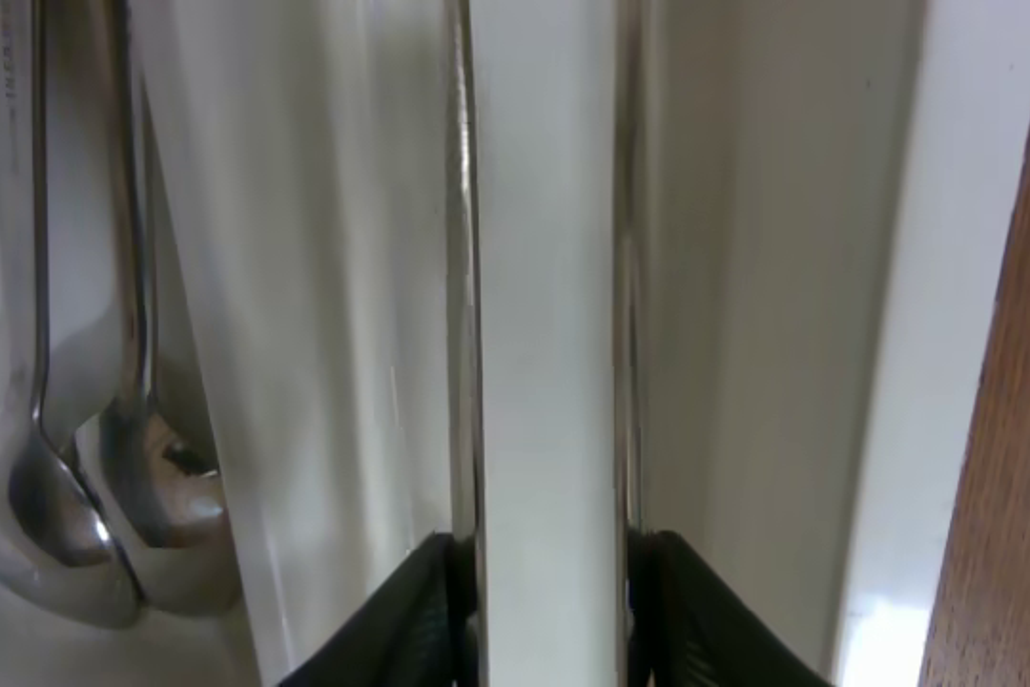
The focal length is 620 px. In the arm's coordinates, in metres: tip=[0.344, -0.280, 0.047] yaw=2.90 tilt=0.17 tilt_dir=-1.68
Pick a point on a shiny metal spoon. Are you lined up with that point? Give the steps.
Shiny metal spoon: pixel (29, 525)
Spot straight below the gripper: (561, 430)
Error right in the picture ~ -0.122 m
Error up in the picture ~ -0.021 m
Picture right, in the arm's axes = (cos(yaw), sin(yaw)) = (cos(2.90), sin(2.90)) = (-0.971, 0.239)
Picture up, in the arm's axes = (-sin(yaw), cos(yaw)) = (-0.239, -0.971)
Move = error right * picture right + error up * picture up = -0.122 * (-0.971, 0.239) + (-0.021) * (-0.239, -0.971) = (0.123, -0.009) m
Target = tip + move = (0.344, -0.280) + (0.123, -0.009) = (0.467, -0.289) m
Length of the move = sqrt(0.123**2 + (-0.009)**2) = 0.123 m
Lined up (within 0.02 m)? 0.123 >= 0.02, so no
